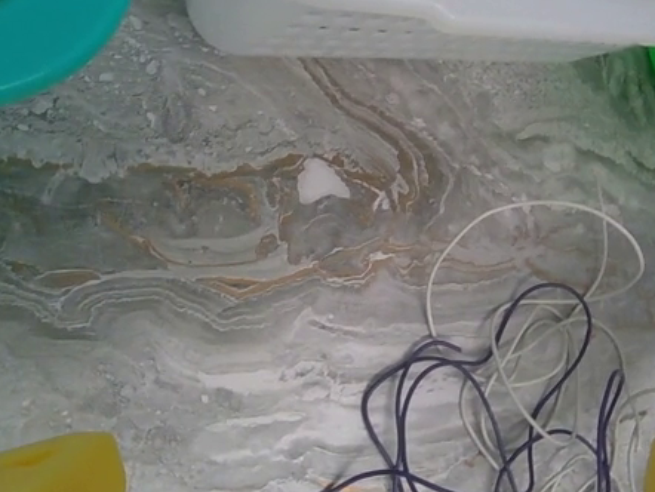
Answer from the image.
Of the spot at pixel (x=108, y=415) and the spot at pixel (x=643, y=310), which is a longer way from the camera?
the spot at pixel (x=643, y=310)
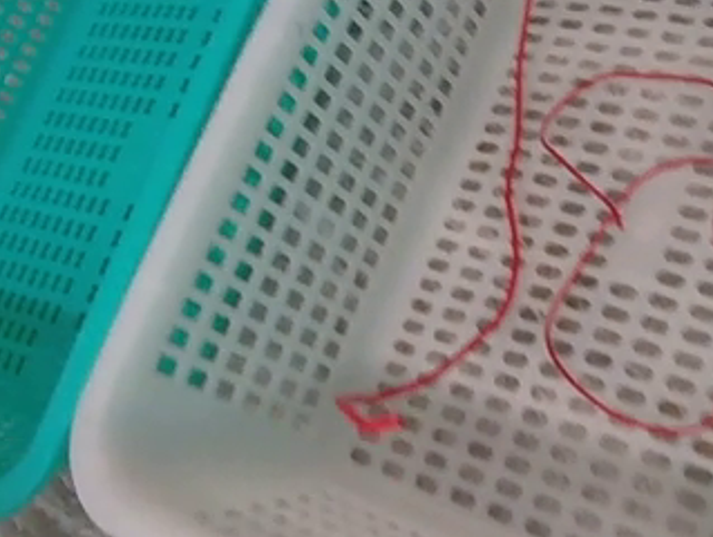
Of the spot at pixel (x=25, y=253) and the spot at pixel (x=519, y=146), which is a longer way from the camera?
the spot at pixel (x=25, y=253)
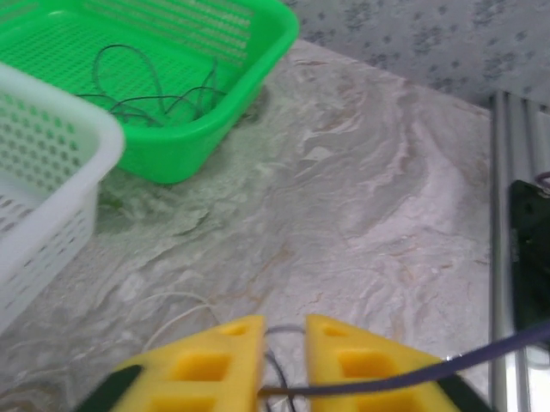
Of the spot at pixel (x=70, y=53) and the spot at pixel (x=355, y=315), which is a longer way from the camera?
the spot at pixel (x=70, y=53)
